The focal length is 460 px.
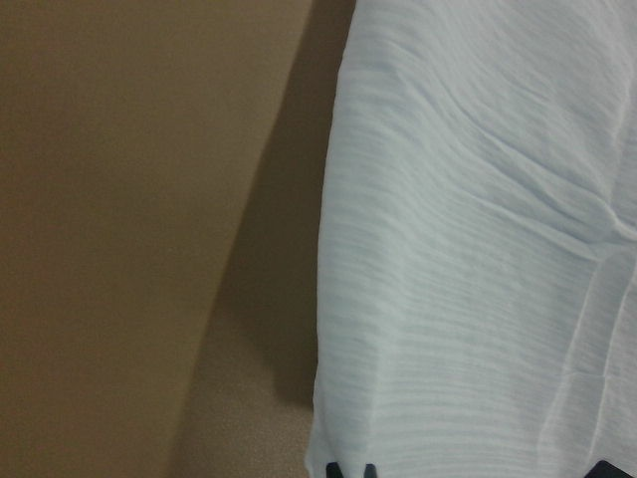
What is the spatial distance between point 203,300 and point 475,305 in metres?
0.122

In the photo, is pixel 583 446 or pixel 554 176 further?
pixel 583 446

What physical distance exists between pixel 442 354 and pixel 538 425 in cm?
7.3

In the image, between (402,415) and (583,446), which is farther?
(583,446)

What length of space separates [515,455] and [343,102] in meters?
0.189

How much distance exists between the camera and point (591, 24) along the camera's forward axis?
8.61 inches

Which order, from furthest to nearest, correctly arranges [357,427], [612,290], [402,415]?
[612,290]
[402,415]
[357,427]

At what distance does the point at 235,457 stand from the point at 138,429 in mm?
40

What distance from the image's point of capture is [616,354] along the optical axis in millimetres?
249

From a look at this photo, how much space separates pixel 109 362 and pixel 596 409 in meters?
0.243

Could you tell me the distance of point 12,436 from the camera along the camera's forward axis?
157 millimetres

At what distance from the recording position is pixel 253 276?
180mm

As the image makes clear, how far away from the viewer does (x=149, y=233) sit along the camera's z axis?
165mm

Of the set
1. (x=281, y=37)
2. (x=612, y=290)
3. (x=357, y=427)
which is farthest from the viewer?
(x=612, y=290)

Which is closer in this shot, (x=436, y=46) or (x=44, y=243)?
(x=44, y=243)

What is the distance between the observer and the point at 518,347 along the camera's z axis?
224 mm

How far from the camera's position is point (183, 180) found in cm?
16.7

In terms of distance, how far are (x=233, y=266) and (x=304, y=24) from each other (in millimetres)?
96

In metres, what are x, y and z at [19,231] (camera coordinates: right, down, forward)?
(-0.099, -0.003, 0.152)

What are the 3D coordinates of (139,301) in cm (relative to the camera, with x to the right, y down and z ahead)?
(-6.5, 2.1, 16.7)

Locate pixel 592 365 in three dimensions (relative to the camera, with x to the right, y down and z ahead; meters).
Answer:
(0.144, 0.066, 0.244)

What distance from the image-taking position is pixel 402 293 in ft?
0.613

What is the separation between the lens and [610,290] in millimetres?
242
